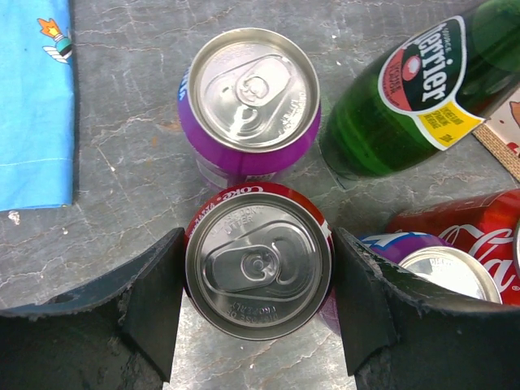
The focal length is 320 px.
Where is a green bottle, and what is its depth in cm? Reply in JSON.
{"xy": [423, 95], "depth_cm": 13.3}
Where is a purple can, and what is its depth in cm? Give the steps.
Position in the image: (248, 97)
Edge pixels: (179, 119), (319, 91)
Span in the image = sqrt((319 - 179)**2 + (119 - 91)**2) = 143 px
True span ~ 6.0 cm
Depth = focal length * true span / span in the image = 320 * 6.0 / 143 = 13.4 cm
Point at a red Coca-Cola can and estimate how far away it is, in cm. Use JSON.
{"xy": [479, 225], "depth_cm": 14.0}
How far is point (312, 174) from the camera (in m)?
0.244
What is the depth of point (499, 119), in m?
0.250
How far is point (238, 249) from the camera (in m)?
0.117
